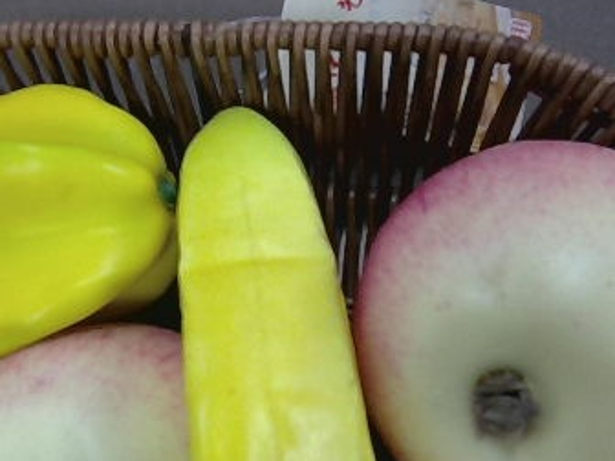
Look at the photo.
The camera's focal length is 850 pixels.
Looking through the camera, point (52, 203) is about 0.186 m away.
The camera's distance to point (53, 66) comes out to 0.218 m.
From where the picture was taken, point (226, 92) is about 0.215 m away.
As for point (244, 291) and point (132, 32), the farther away is point (132, 32).
Measured point to point, point (226, 92) and point (132, 32) are 0.027 m apart.
